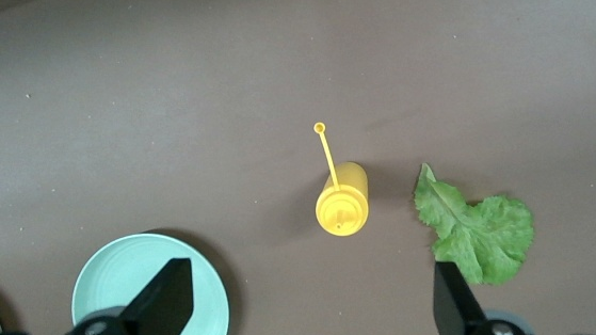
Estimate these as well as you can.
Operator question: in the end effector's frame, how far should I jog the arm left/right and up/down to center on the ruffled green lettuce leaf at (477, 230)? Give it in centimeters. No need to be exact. right by 17cm, down by 11cm
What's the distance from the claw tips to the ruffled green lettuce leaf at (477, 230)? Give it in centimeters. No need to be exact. 38cm
